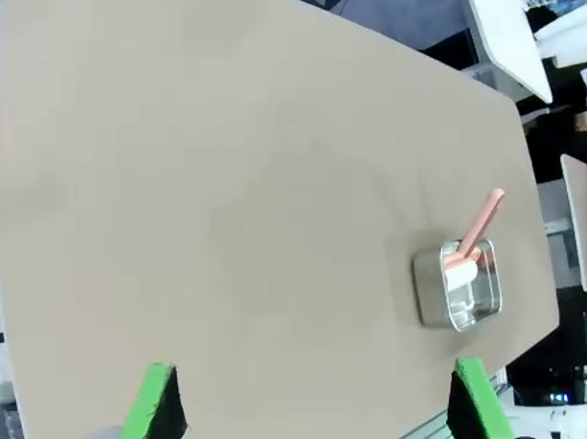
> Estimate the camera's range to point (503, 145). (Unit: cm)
Somewhere near 103.0cm.
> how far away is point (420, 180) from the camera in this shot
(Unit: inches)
Approximately 28.8in.
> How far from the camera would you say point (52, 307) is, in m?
Maybe 0.336m.
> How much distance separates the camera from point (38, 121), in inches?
Somewhere near 14.0in.
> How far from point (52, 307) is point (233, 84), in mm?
It's about 297mm.
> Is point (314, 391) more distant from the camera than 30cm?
yes
